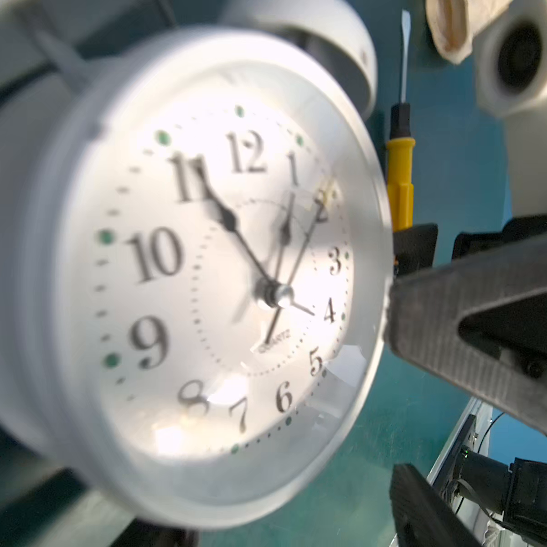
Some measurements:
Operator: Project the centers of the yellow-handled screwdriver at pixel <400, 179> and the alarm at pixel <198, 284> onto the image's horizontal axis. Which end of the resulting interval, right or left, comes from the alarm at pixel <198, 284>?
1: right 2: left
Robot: 2
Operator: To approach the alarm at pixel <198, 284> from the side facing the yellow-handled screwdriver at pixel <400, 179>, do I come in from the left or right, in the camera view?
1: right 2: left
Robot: 1
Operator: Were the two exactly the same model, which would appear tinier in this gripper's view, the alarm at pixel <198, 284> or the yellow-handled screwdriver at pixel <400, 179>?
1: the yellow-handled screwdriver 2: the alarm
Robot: 1
